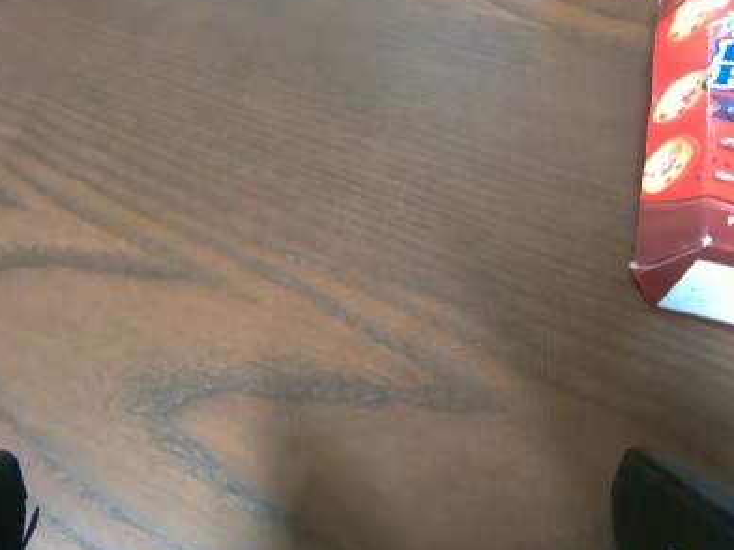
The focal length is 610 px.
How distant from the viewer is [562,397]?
199 mm

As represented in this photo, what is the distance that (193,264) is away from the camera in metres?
0.22

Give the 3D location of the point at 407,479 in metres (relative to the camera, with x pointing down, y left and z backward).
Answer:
(0.061, -0.012, -0.183)

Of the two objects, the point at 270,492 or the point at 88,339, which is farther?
the point at 88,339

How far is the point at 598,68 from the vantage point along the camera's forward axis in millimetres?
276

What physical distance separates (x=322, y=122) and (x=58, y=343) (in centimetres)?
13.5

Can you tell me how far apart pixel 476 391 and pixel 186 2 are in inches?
9.05

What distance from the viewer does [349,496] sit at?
18.0cm

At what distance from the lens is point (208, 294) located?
211 mm

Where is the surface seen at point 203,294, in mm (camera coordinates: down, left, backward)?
(7, 58, -211)

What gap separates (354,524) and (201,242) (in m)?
0.11

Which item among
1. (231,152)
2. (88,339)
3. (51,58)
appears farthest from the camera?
(51,58)

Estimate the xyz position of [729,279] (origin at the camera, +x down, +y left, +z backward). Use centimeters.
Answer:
(0.1, -10.8, -19.1)

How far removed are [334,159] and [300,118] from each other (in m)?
0.03

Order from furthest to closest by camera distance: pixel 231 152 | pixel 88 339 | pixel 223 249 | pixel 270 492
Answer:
pixel 231 152 > pixel 223 249 > pixel 88 339 > pixel 270 492

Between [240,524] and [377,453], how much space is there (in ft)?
0.15

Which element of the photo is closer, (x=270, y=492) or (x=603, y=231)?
(x=270, y=492)

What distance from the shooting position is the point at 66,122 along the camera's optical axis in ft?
0.81

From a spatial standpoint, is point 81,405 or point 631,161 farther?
point 631,161

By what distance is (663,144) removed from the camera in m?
0.22

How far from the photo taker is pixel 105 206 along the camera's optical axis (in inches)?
8.95

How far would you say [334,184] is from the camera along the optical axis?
23.8 centimetres

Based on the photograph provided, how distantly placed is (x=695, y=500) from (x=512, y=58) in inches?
9.20
